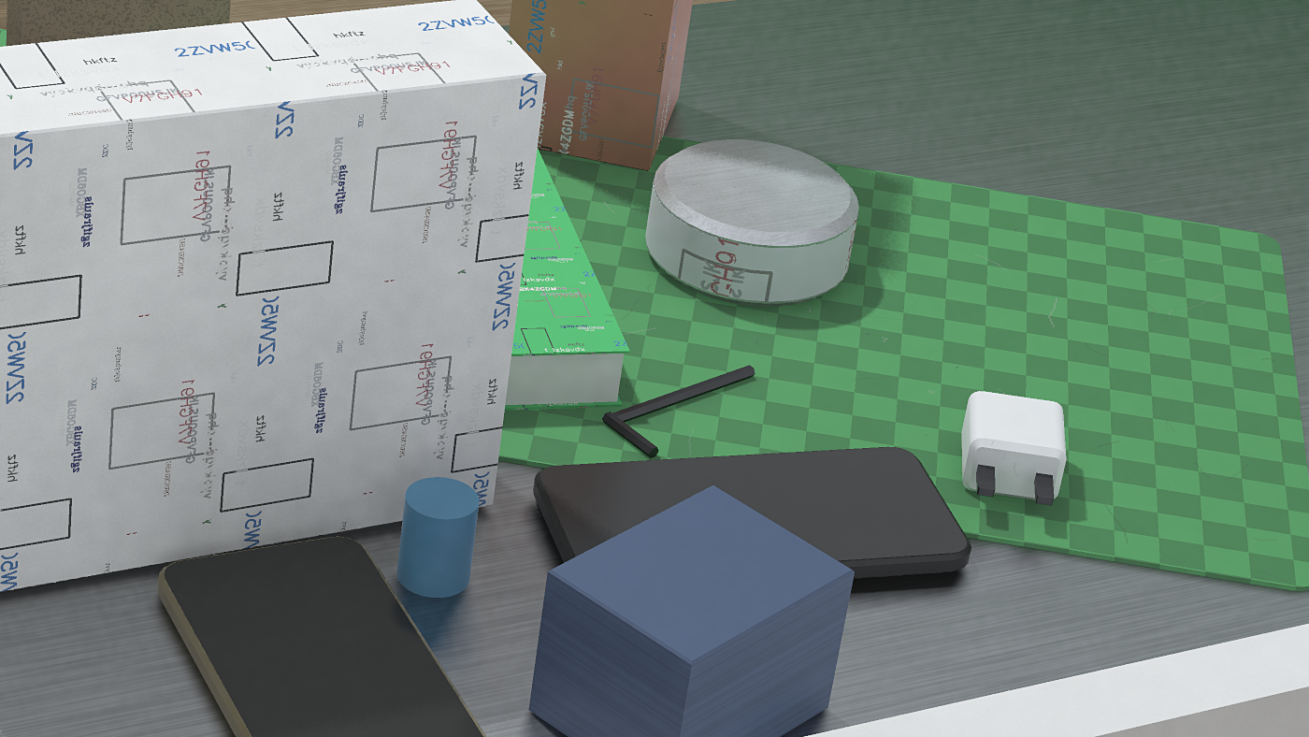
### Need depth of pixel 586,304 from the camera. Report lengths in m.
Around 1.30 metres.

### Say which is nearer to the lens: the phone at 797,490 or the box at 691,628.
Should be the box.

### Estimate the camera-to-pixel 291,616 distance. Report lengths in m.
Approximately 1.14 metres.

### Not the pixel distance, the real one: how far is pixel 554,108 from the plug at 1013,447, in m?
About 0.29 metres apart.

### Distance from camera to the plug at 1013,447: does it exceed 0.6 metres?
yes

